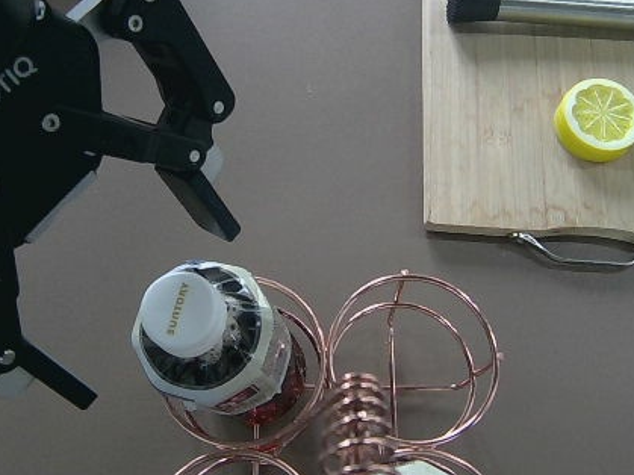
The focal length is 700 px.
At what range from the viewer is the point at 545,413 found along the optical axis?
0.47m

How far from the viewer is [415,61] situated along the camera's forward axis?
1.818 feet

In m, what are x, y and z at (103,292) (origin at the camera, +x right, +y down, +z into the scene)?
(-0.145, 0.037, 0.478)

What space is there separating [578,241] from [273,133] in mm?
236

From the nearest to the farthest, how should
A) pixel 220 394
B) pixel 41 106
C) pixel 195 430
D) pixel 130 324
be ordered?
1. pixel 41 106
2. pixel 220 394
3. pixel 195 430
4. pixel 130 324

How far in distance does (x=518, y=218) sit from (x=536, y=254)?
0.03 meters

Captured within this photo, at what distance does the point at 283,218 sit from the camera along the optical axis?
50.3 cm

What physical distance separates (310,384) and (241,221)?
124 mm

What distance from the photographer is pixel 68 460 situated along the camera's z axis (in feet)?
1.45

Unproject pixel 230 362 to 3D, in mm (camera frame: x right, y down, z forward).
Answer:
(-38, 55, 310)

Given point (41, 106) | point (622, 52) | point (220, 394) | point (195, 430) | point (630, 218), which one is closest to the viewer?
point (41, 106)

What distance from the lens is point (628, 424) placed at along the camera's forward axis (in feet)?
1.54

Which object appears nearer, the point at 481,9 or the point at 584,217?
the point at 584,217

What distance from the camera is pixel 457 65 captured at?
541mm

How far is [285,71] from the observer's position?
54.4cm

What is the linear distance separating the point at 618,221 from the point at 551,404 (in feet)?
0.45

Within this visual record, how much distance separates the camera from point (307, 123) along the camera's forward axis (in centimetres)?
53.0

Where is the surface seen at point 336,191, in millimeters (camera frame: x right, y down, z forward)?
(14, -34, 513)

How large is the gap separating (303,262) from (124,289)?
0.405ft

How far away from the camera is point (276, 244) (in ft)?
1.63

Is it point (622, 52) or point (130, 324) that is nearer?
point (130, 324)

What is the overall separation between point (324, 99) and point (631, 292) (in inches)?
10.34

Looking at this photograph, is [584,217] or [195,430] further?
[584,217]
